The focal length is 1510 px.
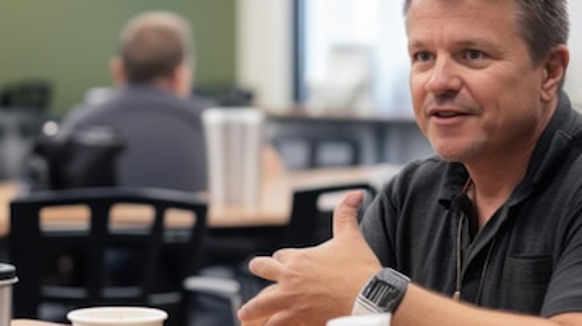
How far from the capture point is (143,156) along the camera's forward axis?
5109 mm

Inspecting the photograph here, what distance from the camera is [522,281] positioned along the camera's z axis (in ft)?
7.45

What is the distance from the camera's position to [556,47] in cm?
241

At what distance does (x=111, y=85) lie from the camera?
32.6 feet

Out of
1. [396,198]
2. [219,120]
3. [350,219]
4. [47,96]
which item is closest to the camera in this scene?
[350,219]

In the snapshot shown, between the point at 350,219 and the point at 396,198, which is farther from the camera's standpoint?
the point at 396,198

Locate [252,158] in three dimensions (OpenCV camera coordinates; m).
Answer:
(-0.12, -0.02, 4.78)

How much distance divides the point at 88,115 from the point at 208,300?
2.49 ft

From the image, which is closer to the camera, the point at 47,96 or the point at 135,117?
the point at 135,117

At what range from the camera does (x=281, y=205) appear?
4.84 m

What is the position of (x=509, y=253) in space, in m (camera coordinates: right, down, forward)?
(0.33, 0.14, 2.30)

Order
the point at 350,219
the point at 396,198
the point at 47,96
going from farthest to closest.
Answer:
the point at 47,96 → the point at 396,198 → the point at 350,219

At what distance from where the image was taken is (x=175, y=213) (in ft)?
14.7

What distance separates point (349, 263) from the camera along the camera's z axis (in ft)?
6.76

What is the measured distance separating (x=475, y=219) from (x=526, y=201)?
120 millimetres

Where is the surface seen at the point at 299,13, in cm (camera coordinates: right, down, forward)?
(5, -101, 1024)

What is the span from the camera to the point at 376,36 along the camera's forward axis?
9601 mm

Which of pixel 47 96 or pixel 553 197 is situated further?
pixel 47 96

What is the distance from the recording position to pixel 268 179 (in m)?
5.76

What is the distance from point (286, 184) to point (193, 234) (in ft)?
5.07

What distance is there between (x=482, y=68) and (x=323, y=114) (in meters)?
6.73

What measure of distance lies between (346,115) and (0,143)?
214 cm

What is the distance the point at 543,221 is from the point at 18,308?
176 centimetres
